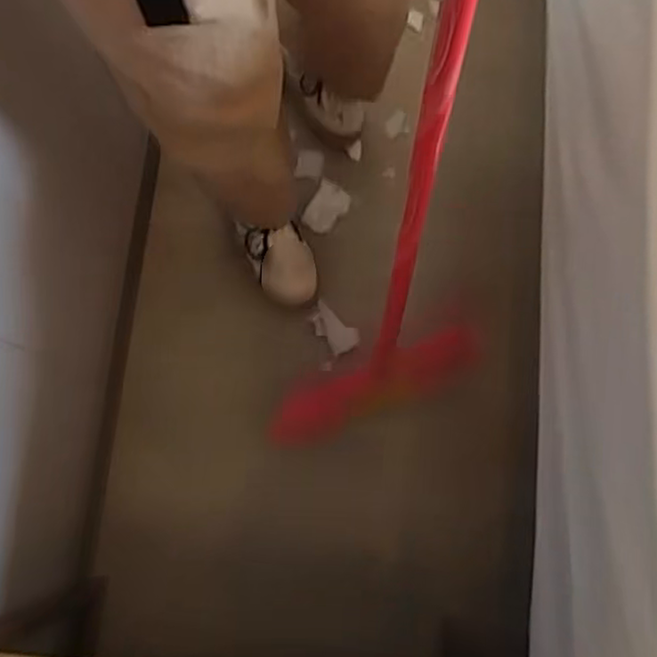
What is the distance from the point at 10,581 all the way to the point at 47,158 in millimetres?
490

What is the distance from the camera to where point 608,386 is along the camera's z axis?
0.59m

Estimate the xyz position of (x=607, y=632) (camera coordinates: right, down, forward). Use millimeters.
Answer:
(228, 248, 546)

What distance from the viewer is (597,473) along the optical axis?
595mm

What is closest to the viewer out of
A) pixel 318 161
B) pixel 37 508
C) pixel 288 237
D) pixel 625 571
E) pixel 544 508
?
pixel 625 571

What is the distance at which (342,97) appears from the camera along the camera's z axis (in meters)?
1.06

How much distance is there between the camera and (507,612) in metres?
1.01

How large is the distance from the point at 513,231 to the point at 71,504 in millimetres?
760

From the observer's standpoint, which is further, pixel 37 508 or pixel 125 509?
pixel 125 509

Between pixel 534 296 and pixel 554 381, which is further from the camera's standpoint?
pixel 534 296

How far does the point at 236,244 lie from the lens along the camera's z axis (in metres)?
1.19

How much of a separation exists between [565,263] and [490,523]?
1.663 ft

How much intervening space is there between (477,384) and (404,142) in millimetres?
432

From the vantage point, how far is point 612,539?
0.56 meters

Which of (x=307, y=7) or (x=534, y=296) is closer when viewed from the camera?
(x=307, y=7)

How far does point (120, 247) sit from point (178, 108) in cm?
41.4

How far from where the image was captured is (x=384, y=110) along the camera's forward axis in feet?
3.79

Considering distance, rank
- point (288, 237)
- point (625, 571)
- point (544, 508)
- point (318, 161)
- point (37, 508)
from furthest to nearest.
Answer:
point (318, 161), point (288, 237), point (37, 508), point (544, 508), point (625, 571)

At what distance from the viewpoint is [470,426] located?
1109 mm

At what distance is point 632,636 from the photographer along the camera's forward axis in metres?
0.51

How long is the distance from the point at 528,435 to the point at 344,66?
0.63 metres

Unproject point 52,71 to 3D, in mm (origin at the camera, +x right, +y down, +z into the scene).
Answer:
(-323, -300, 786)

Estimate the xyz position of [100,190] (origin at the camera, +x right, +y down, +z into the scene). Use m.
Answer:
(-0.314, -0.191, 0.925)
